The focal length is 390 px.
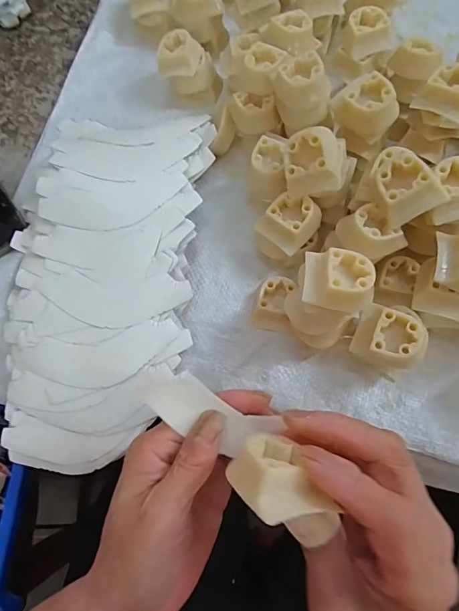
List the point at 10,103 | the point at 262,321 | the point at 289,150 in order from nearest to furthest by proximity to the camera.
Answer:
the point at 289,150, the point at 262,321, the point at 10,103

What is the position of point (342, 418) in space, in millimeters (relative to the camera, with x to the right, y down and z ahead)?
(51, 51, 177)

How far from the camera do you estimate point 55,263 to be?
1.000 feet

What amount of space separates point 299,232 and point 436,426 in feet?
0.56

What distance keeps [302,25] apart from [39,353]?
34.1 cm

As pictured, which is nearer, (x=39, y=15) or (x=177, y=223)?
(x=177, y=223)

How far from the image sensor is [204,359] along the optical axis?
0.30m

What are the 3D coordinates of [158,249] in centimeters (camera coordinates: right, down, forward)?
(-5.5, -4.3, 30.2)

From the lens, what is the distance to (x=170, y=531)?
182mm

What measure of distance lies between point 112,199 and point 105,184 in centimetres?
1.5

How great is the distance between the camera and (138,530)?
0.18m

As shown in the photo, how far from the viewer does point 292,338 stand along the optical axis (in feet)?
0.99

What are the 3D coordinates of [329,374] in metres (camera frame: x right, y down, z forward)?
(0.075, 0.052, 0.292)

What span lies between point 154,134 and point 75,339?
19.3cm

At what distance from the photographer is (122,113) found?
383mm

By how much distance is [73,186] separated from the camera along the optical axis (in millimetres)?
310

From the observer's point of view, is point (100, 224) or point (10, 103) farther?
point (10, 103)

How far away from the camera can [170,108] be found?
1.268ft

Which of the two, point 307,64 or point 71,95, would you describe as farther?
point 71,95

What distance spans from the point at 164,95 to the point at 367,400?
1.120ft

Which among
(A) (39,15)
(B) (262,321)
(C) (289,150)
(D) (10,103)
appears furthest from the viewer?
(A) (39,15)

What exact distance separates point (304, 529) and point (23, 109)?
441 millimetres

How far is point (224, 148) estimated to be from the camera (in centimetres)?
34.4
